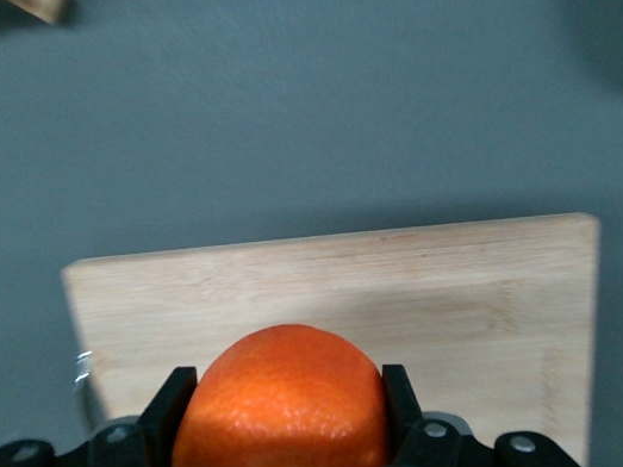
### depth from camera for the spot at (198,266)
Reply in plain English.
The spot at (198,266) is at a depth of 0.289 meters.

### Tell me the distance from the viewpoint to the spot at (348,174). Reply in plain English.
The depth of the spot at (348,174) is 0.285 meters.

### Depth estimate for the spot at (514,304), please. Reply in plain English.
The range from the camera to the spot at (514,304) is 0.287 meters.

### What is the true 3D distance from the spot at (198,266) to the spot at (62,312)? Reply in plain English.
The distance separating the spot at (198,266) and the spot at (62,312) is roughly 0.109 meters.

### Which is closer to where the photo was taken from, the spot at (290,36) or the spot at (63,363)? Reply in plain English.
Of the spot at (290,36) and the spot at (63,363), the camera is closer to the spot at (290,36).

### Roughly how far is the spot at (348,174) from the spot at (290,36) in the actual scene? Reply in plain English.
A straight line from the spot at (348,174) to the spot at (290,36) would be 0.087 meters long.

### Guess how far the spot at (398,212) is from the lens. Reply in plain English.
Relative to the camera, the spot at (398,212) sits at a depth of 0.290 meters.

### I'd like to know the distance between the spot at (398,212) and the spot at (63,363). Reply in plain English.
As the crow flies, the spot at (398,212) to the spot at (63,363) is 0.255 meters.

